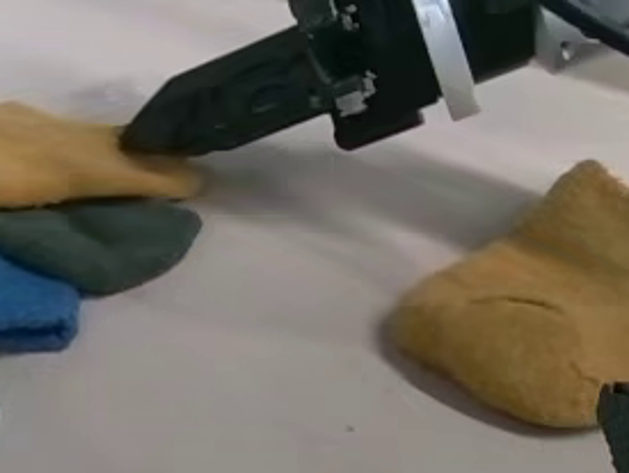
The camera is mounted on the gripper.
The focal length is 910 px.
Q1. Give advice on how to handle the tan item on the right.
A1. Pinch it gently and lift it slowly so that it doesn't snag or stretch.

Q2. how far between the dark green sock at column 65, row 238 and the spot at pixel column 524, row 423
Answer in centimetres. Leave out the unit.
A2. 14.1

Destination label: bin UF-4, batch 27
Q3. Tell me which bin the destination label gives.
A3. The label gives bin UF-4.

Q4. More than 10 cm between the camera and the spot at pixel column 524, row 423? Yes or no?
A4. yes

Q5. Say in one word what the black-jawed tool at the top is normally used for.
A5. Grasping

Q6. Please compare the spot at pixel column 364, row 209 and the spot at pixel column 5, row 343 and say which is nearer to the camera.
A6. spot at pixel column 5, row 343

Q7. Tell me how far into the scene the dark green sock at column 65, row 238 sits, measured from the camera. Answer in centimetres. Leave out the unit.
A7. 26.8

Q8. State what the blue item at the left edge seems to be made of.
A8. It seems to be made of soft fabric.

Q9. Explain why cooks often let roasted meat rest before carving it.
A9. Resting helps the meat keep more of its juices when it is cut.

